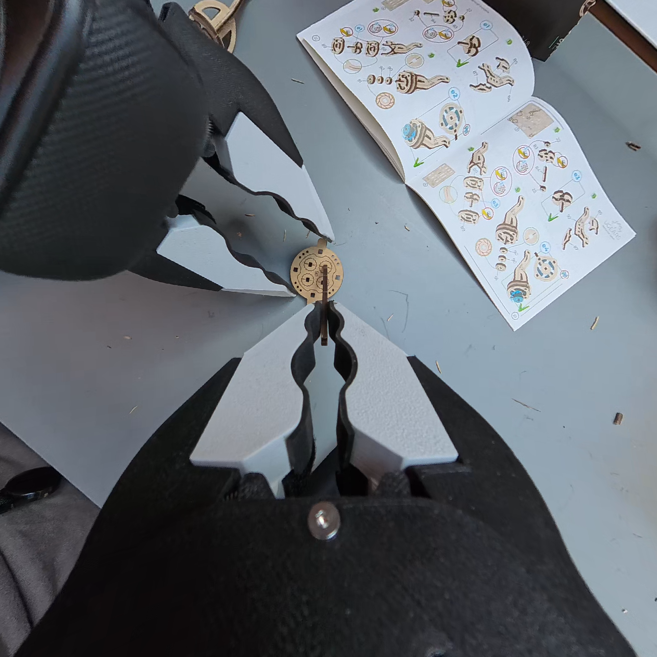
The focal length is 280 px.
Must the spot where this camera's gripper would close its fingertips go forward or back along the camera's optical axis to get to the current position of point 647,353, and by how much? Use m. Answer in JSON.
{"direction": "forward", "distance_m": 0.080}

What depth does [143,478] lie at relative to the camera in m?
0.061

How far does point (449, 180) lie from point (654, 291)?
0.666ft

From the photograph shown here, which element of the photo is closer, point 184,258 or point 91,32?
point 91,32

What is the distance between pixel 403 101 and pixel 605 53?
8.13 inches

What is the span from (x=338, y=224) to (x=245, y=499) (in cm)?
20.6

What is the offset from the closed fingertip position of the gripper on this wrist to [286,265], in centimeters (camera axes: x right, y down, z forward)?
(-3.2, -3.7, 6.5)

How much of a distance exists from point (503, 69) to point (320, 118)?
0.152 m

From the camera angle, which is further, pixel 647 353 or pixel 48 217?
pixel 647 353

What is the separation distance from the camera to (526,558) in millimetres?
49

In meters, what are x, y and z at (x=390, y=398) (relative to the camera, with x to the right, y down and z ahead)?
(0.018, 0.020, 0.080)

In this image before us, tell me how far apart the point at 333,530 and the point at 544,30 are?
369mm

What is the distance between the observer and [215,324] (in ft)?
0.694

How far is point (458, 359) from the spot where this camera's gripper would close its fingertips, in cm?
13.3

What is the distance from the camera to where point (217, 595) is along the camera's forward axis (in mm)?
42

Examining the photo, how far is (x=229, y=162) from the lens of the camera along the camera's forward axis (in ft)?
0.413

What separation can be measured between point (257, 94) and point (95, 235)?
11.1 cm

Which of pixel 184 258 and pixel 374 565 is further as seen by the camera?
pixel 184 258

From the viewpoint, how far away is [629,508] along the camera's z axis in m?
0.223

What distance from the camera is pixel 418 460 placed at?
0.210 ft

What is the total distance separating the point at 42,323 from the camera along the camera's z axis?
203 mm

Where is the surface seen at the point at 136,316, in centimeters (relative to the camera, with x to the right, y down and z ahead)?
(-14.5, -0.9, 20.8)

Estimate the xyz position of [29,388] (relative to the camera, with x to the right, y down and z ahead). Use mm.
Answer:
(-216, 43, 199)

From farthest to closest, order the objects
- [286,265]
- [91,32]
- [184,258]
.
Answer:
[286,265] → [184,258] → [91,32]

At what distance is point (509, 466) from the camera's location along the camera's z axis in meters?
0.063

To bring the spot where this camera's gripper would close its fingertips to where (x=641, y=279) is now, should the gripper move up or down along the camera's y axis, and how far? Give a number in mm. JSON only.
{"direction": "up", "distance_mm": 29}

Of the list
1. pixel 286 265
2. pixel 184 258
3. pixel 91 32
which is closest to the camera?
pixel 91 32
